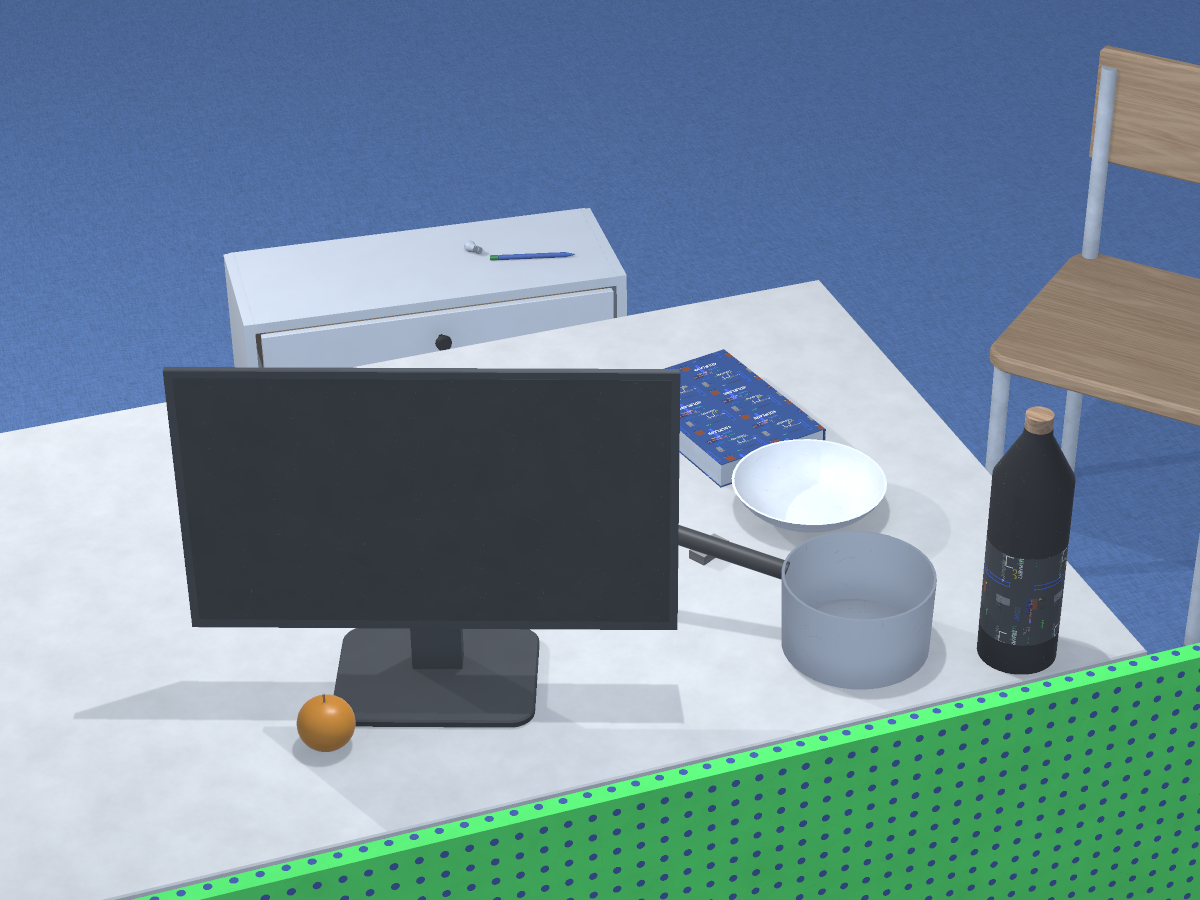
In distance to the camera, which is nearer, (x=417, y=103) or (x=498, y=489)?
(x=498, y=489)

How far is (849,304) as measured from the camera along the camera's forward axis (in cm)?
535.1

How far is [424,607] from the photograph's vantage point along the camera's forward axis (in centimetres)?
280.0

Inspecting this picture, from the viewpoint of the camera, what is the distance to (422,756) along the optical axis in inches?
108.19

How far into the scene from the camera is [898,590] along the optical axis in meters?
2.94

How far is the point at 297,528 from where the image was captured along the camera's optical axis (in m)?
2.75

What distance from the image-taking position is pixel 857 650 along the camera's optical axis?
280.7 centimetres

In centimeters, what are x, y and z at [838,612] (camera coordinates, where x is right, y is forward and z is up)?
(27.1, 295.0, -18.4)

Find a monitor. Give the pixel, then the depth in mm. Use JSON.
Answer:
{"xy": [429, 519], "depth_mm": 2737}

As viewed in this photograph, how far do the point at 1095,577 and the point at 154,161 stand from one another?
2494 mm

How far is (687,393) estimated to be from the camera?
10.800 feet

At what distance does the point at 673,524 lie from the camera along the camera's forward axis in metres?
2.73

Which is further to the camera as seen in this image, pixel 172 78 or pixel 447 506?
pixel 172 78

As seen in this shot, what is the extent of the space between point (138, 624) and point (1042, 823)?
1064mm

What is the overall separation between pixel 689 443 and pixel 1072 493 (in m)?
0.60

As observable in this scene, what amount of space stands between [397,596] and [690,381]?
2.188 feet

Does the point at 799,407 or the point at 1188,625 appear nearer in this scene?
the point at 799,407

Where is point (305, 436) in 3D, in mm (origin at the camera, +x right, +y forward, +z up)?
(-304, 2684, 14)

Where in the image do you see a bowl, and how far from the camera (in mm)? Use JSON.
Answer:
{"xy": [809, 484], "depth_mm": 3169}
